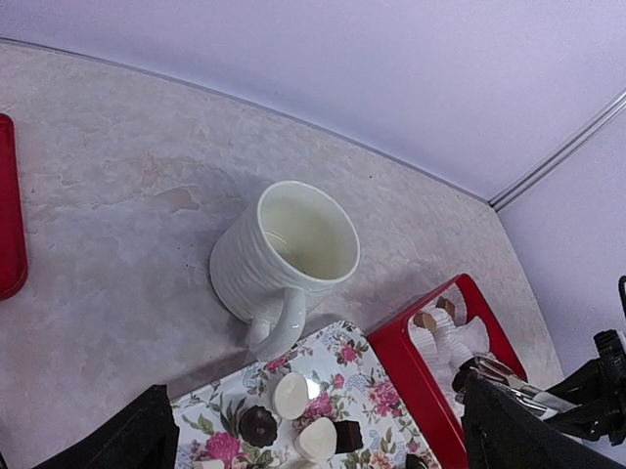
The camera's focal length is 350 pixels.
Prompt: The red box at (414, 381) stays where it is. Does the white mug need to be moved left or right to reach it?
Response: right

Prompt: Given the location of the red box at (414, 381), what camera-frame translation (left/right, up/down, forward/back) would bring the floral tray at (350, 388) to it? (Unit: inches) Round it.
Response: right by 2 / up by 0 / back by 0

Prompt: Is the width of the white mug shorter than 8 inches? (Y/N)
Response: Y

